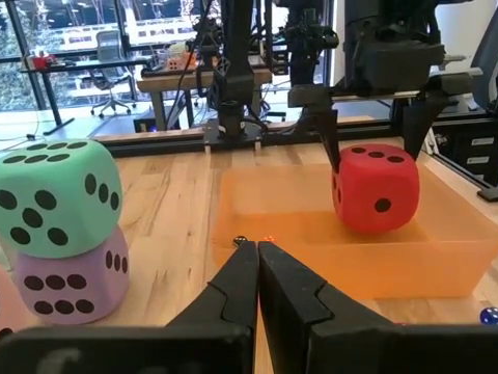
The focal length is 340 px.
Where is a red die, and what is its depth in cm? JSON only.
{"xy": [376, 181], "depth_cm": 34.9}
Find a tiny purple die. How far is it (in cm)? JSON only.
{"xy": [489, 315], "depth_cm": 27.7}
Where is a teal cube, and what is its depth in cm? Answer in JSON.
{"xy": [53, 193], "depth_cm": 24.6}
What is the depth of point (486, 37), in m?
1.916
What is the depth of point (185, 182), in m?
0.591
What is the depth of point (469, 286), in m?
0.304
